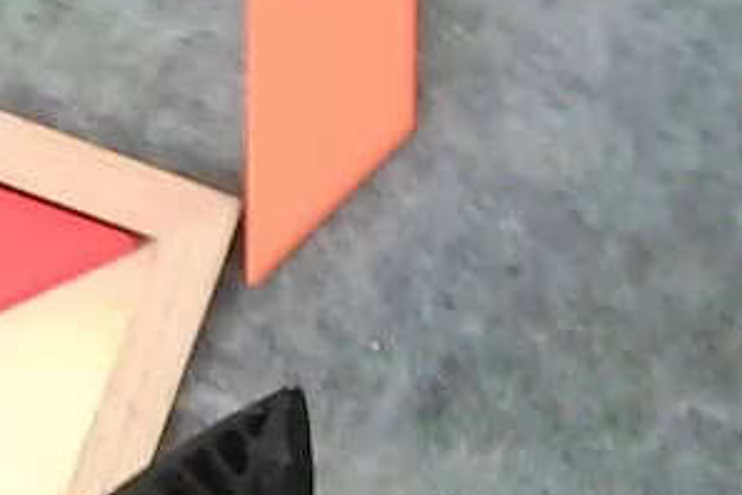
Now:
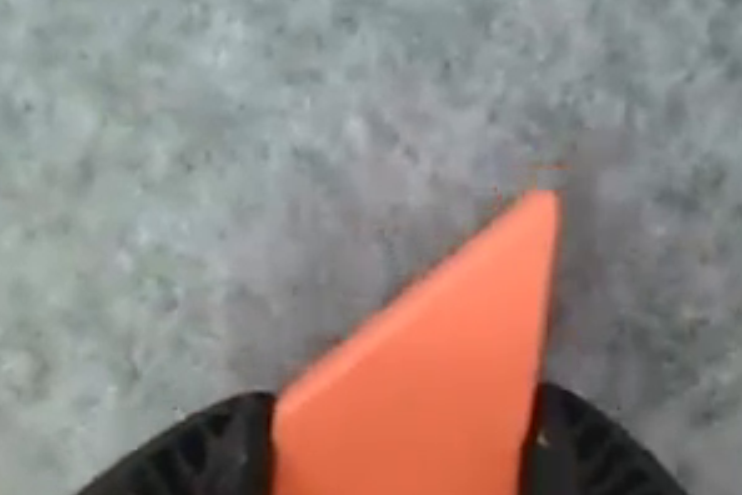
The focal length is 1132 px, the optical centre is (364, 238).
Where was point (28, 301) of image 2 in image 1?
out of view
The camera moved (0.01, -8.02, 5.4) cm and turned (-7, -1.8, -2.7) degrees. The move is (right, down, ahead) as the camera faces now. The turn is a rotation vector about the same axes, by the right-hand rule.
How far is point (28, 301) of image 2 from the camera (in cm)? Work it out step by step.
Match in image 1: out of view, so can't triangulate
Depth by eye: about 11.9 cm
